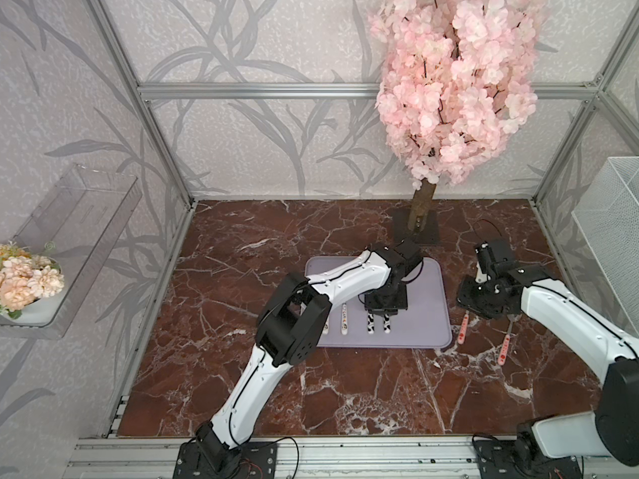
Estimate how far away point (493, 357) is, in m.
0.893
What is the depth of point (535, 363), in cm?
88.6
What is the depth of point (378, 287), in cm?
72.0
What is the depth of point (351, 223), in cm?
116.7
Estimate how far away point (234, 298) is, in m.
1.002
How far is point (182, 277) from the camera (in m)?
1.042
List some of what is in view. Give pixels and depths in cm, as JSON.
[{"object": "pink handle fork", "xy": [461, 340], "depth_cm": 91.0}, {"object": "dark metal tree base", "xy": [403, 234], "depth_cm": 113.1}]
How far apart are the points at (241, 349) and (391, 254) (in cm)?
45.5
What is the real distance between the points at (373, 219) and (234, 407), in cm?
70.3
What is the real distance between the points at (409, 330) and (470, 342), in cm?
15.2
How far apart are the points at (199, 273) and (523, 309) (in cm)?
83.9
